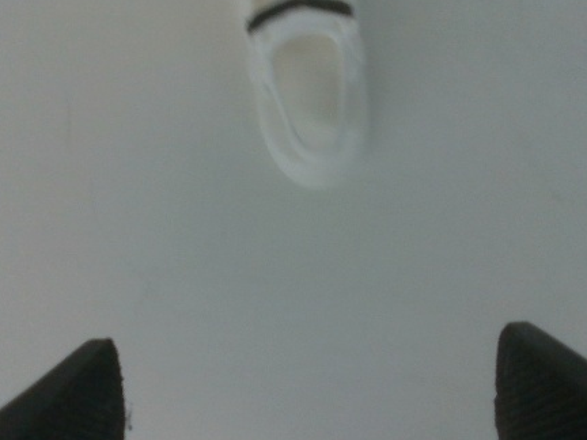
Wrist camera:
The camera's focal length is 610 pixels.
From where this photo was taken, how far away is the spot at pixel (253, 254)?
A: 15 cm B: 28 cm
B

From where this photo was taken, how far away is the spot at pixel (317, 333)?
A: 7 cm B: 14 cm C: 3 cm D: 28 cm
D

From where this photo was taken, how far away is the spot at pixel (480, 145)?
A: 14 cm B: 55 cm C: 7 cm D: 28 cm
D

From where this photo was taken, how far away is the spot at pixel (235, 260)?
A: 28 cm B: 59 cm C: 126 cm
A

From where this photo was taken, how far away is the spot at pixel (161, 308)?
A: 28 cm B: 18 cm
A

